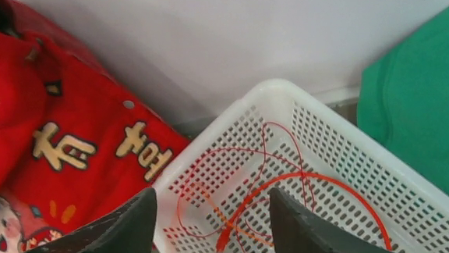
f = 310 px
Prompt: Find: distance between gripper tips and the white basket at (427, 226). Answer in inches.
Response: 11.8 inches

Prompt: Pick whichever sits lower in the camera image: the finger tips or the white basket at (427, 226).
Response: the white basket at (427, 226)

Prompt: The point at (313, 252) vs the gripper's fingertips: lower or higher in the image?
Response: lower

